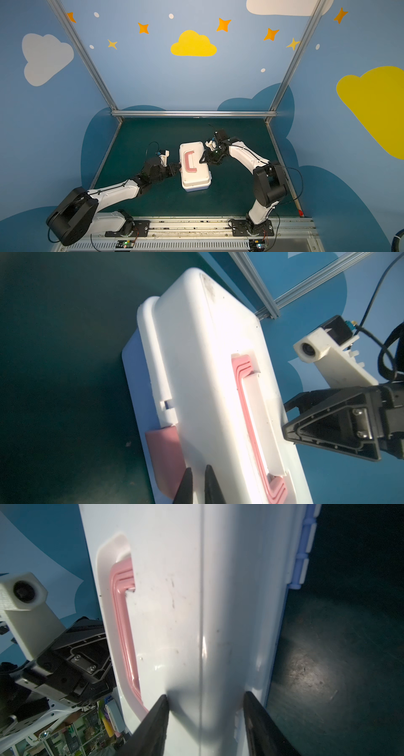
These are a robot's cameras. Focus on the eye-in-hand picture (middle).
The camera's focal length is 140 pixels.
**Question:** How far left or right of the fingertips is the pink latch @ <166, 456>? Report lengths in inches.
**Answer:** 0.9 inches to the left

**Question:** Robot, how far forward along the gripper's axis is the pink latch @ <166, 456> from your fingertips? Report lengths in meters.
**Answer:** around 0.008 meters

